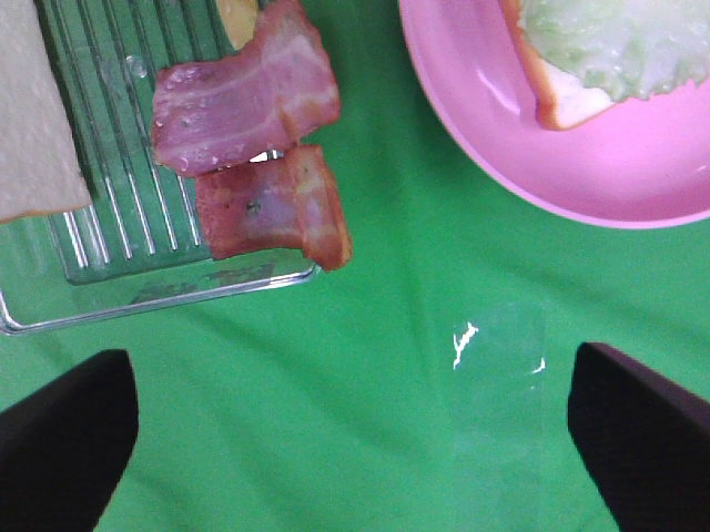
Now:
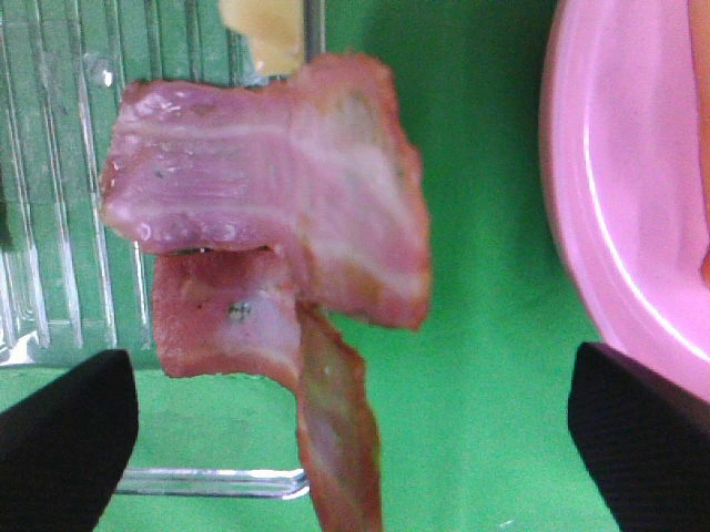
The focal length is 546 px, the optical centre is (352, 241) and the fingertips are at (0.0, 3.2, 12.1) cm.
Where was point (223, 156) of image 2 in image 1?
[224, 104]
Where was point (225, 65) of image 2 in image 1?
[215, 49]
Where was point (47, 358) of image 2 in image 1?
[131, 266]
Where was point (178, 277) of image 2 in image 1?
[210, 188]
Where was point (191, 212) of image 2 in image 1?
[211, 144]
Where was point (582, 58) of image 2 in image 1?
out of view
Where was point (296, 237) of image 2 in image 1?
[276, 119]
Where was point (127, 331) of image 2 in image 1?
[182, 237]
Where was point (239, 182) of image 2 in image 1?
[237, 117]
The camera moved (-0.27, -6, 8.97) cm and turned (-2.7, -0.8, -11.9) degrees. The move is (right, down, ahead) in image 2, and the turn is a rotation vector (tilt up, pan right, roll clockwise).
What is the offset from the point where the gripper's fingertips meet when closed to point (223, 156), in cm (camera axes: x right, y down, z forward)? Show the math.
In image 1: (224, 104)
Lens distortion: small
Corrected for the turn = (224, 104) rotated by (2.7, 0.8, 11.9) degrees = (264, 54)
Parallax in y = 54 − 156 = -102 px
Pixels from centre = 54 − 241 = -187 px
Depth = (focal length × move down − pixels from centre × move ahead) / parallax = (546 × (-6) − (-187) × 8.97) / (-102) = (-3276 − (-1677.39)) / (-102) = -1598.61 / (-102) = 15.7 cm
Right of the camera = (x − centre x) × depth / focal length = (223 − 352) × 15.7 / 546 = -3.7 cm
Down from the camera = (y − centre y) × depth / focal length = (156 − 241) × 15.7 / 546 = -2.4 cm
From the fingertips = (right, down, depth) − fingertips = (-3.7, -2.4, 15.7) − (0.0, 3.2, 12.1) = (-3.7, -5.6, 3.6) cm
Is that point where the fingertips would close? no
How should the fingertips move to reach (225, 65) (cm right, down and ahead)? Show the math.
In image 1: (215, 49)
Lens distortion: small
Corrected for the turn = (215, 49) rotated by (2.7, 0.8, 11.9) degrees = (266, -4)
Parallax in y = -4 − 65 = -69 px
Pixels from centre = -4 − 241 = -245 px
Depth = (focal length × move down − pixels from centre × move ahead) / parallax = (546 × (-6) − (-245) × 8.97) / (-69) = (-3276 − (-2197.65)) / (-69) = -1078.35 / (-69) = 15.6 cm
Right of the camera = (x − centre x) × depth / focal length = (225 − 352) × 15.6 / 546 = -3.6 cm
Down from the camera = (y − centre y) × depth / focal length = (65 − 241) × 15.6 / 546 = -5.0 cm
From the fingertips = (right, down, depth) − fingertips = (-3.6, -5.0, 15.6) − (0.0, 3.2, 12.1) = (-3.6, -8.2, 3.5) cm
Is that point where the fingertips would close? no
